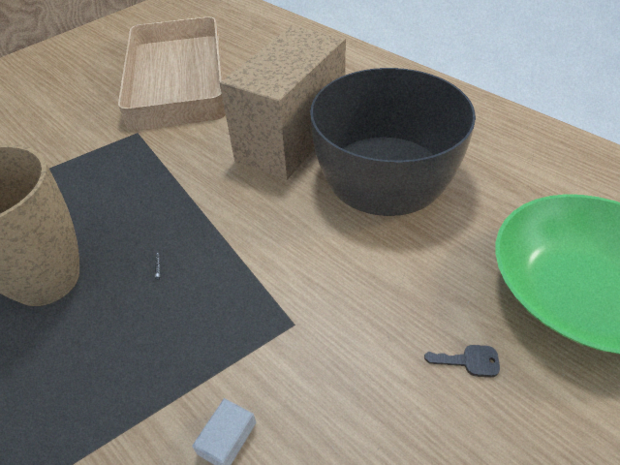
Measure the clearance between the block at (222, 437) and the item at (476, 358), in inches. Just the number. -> 4.7
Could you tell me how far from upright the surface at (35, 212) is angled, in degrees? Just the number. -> 1
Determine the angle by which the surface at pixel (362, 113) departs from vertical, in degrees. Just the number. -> 13
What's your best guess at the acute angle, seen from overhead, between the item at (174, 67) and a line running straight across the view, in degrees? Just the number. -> 80
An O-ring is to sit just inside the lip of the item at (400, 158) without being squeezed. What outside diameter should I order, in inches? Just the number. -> 5.1
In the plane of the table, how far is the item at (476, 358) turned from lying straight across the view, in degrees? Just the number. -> 6
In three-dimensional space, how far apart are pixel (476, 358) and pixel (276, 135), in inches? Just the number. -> 9.4
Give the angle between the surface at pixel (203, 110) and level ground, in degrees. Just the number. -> 90
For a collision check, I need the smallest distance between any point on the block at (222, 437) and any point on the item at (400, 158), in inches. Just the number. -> 7.4
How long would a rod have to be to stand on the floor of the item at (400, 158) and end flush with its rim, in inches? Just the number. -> 2.7
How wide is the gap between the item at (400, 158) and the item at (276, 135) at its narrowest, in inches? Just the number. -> 0.4
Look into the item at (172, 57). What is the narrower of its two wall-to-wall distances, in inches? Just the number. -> 4.1
